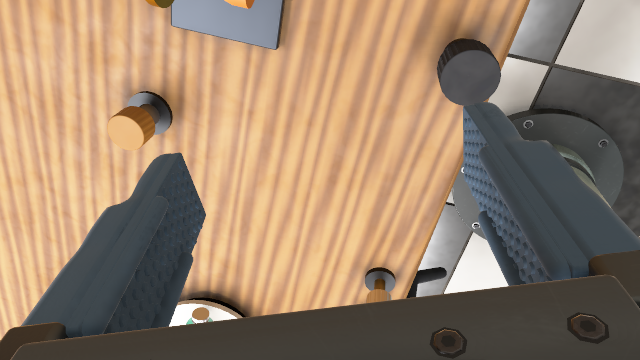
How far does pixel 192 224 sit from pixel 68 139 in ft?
1.744

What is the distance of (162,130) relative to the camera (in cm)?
55.2

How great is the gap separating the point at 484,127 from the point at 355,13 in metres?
0.361

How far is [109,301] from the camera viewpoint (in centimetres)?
9.6

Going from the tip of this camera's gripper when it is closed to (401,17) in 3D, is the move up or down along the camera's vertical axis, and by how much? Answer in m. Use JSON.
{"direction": "up", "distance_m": 0.160}

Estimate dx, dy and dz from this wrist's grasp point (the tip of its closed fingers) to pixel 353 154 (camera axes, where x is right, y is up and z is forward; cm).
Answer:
(4.0, 2.6, 38.3)

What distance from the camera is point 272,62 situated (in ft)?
1.613

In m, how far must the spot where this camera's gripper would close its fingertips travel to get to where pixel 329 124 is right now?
0.372

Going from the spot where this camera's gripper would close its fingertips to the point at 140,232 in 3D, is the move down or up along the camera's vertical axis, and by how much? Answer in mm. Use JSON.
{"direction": "down", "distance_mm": 19}

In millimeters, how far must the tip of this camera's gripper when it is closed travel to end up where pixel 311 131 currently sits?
379

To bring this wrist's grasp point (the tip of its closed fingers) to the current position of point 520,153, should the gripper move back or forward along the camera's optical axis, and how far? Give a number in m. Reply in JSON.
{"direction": "back", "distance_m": 0.044}

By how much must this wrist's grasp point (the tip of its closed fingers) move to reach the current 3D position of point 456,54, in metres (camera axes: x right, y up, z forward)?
(0.119, 0.105, 0.232)

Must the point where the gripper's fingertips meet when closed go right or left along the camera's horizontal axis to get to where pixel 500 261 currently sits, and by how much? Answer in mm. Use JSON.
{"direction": "right", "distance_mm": 45}

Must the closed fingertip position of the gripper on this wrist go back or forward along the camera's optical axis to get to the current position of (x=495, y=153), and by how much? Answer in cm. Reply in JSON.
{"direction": "back", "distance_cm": 4.0}

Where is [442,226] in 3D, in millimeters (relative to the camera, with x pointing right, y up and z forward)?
(419, -159, 1497)

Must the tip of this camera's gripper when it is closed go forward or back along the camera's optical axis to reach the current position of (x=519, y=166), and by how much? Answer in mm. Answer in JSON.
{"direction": "back", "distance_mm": 47}

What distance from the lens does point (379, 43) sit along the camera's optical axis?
463 mm

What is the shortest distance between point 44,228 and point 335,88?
1.700 ft

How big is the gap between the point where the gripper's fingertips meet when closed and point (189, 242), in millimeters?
53

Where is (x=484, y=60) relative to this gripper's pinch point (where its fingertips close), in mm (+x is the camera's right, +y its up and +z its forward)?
(143, 99, 230)
